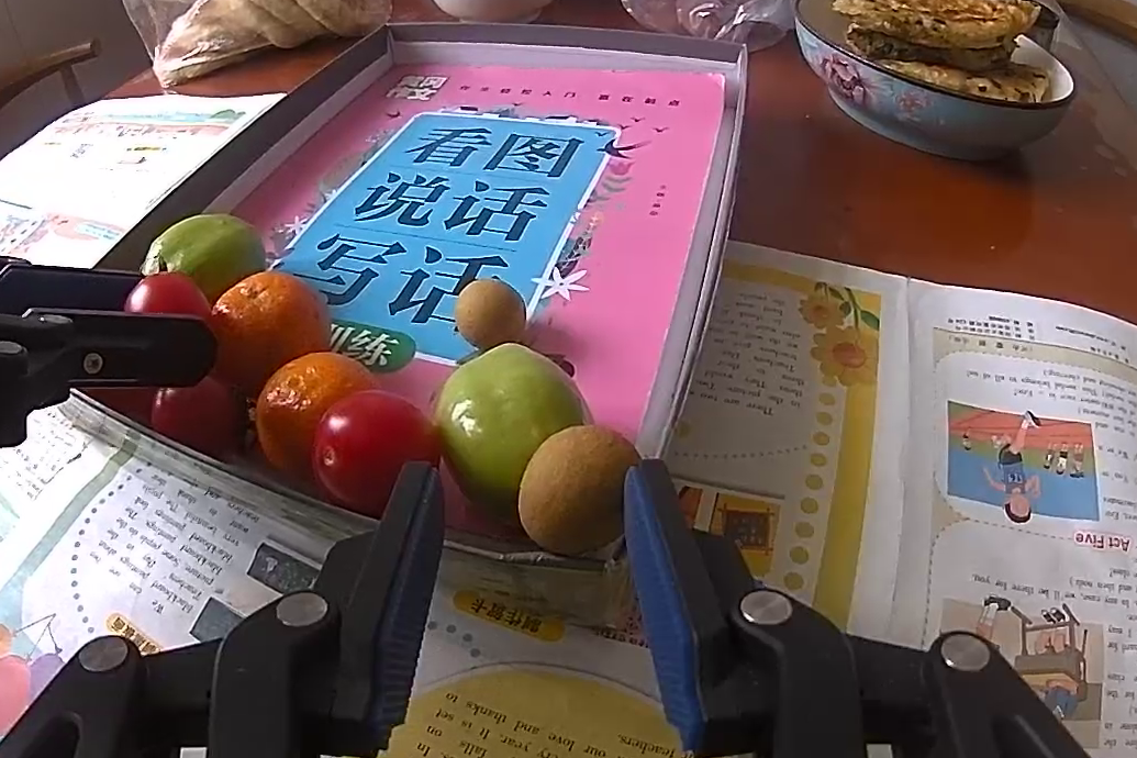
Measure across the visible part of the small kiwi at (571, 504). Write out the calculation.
Real size ≈ 2.7 cm
Edges: (559, 553), (591, 425)
Size in the image = √((591 - 559)² + (553 - 425)²) = 132 px
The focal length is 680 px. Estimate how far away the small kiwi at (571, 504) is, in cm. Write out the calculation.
Distance = focal length · real size / size in the image = 680 · 2.7 / 132 = 13.9 cm
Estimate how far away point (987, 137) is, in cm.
29.0
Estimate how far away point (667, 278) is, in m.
0.244
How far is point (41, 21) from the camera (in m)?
0.850
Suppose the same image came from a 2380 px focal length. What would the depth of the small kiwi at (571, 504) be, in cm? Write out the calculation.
Distance = focal length · real size / size in the image = 2380 · 2.7 / 132 = 48.7 cm
